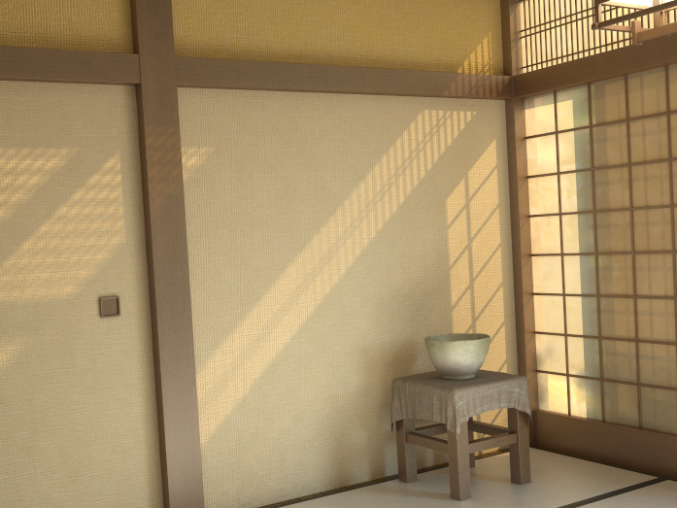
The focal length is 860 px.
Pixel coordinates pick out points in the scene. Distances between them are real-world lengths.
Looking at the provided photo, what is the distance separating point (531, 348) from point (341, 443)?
59.4 inches

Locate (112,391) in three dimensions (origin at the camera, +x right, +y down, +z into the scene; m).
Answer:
(-1.11, 0.67, 4.13)

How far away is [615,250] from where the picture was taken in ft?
16.8

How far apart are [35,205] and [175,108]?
84 cm

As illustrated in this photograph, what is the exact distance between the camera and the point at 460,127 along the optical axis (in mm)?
5420

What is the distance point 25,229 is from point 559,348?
10.9ft

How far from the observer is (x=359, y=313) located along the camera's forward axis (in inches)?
196

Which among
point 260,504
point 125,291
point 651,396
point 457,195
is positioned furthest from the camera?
point 457,195

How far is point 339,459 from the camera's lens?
4.88 m

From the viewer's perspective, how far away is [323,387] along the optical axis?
190 inches

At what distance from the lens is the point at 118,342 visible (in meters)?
4.16

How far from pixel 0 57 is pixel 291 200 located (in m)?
1.67

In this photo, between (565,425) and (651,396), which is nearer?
(651,396)

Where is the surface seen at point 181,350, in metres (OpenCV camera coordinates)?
(-0.79, 0.48, 4.26)

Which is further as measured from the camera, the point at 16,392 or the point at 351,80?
the point at 351,80

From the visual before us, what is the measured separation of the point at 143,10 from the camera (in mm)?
4180

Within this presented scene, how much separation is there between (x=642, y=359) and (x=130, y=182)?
119 inches

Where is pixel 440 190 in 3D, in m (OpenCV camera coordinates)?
(0.62, -0.38, 5.32)

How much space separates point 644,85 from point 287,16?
1996 mm

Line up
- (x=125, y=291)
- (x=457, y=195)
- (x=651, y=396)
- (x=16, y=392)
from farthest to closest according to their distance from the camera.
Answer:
(x=457, y=195) → (x=651, y=396) → (x=125, y=291) → (x=16, y=392)

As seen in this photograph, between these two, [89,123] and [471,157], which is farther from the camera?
[471,157]

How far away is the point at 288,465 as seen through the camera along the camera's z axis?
4687mm

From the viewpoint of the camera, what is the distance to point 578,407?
5.40 metres
